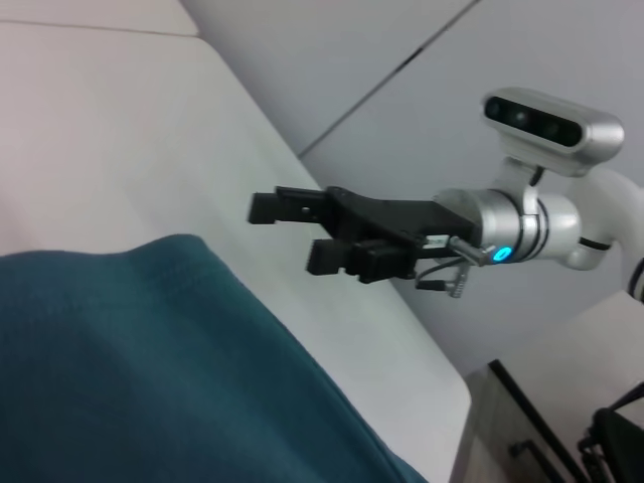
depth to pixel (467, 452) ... 2.24 m.
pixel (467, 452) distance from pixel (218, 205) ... 1.93 m.
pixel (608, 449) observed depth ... 2.14 m.
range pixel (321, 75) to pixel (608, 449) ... 1.91 m.
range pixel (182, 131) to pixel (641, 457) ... 2.25 m.
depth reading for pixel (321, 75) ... 0.80 m.
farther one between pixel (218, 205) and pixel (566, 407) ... Pixel (566, 407).
